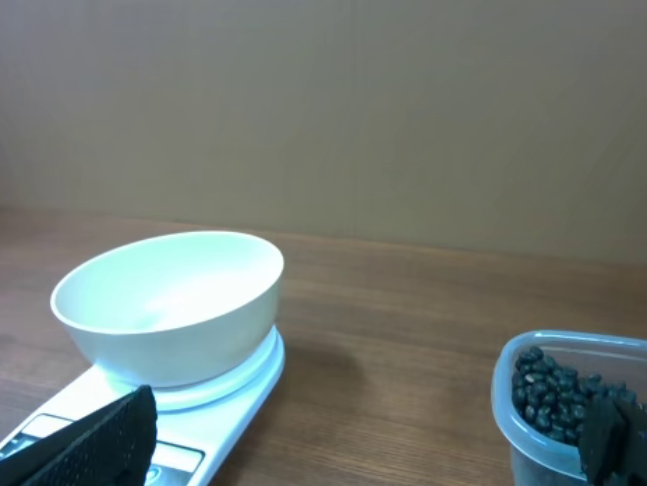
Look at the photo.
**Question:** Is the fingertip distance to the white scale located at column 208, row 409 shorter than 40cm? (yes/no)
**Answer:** Yes

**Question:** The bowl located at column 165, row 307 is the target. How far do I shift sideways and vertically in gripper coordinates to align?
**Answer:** 19.0cm to the left, 14.2cm down

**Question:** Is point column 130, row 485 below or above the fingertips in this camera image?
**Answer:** Below

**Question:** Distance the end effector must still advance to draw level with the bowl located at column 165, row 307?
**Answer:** Approx. 27.1cm

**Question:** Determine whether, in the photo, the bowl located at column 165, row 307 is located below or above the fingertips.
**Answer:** Above

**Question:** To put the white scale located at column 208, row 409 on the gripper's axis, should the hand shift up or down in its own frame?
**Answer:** Down

